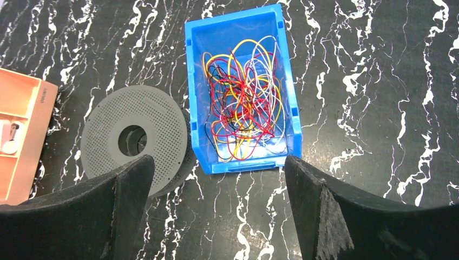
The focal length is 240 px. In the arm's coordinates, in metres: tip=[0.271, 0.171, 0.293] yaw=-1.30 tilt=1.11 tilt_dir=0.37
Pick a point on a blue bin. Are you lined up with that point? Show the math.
Blue bin: pixel (196, 97)
Going straight down, the gripper lands at: (254, 177)
Error right in the picture ≈ -0.074 m
Error up in the picture ≈ 0.113 m
Picture right, in the arm's axes = (cos(yaw), sin(yaw)) = (cos(-1.30), sin(-1.30)) = (0.267, -0.964)
Picture up, in the arm's axes = (-sin(yaw), cos(yaw)) = (0.964, 0.267)
Move = error right * picture right + error up * picture up = -0.074 * (0.267, -0.964) + 0.113 * (0.964, 0.267) = (0.089, 0.102) m
Goal = tip + move = (0.271, 0.171) + (0.089, 0.102) = (0.360, 0.273) m
Distance to move = sqrt(0.089^2 + 0.102^2) = 0.135 m
Lined up (within 0.02 m)? 0.135 >= 0.02, so no
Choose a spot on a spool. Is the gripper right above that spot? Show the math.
Spool: pixel (132, 138)
Going straight down, the gripper lands at: (254, 177)
Error right in the picture ≈ -0.225 m
Error up in the picture ≈ 0.075 m
Picture right, in the arm's axes = (cos(yaw), sin(yaw)) = (cos(-1.30), sin(-1.30)) = (0.267, -0.964)
Picture up, in the arm's axes = (-sin(yaw), cos(yaw)) = (0.964, 0.267)
Move = error right * picture right + error up * picture up = -0.225 * (0.267, -0.964) + 0.075 * (0.964, 0.267) = (0.012, 0.237) m
Goal = tip + move = (0.271, 0.171) + (0.012, 0.237) = (0.283, 0.408) m
Distance to move = sqrt(0.012^2 + 0.237^2) = 0.237 m
Lined up (within 0.02 m)? 0.237 >= 0.02, so no
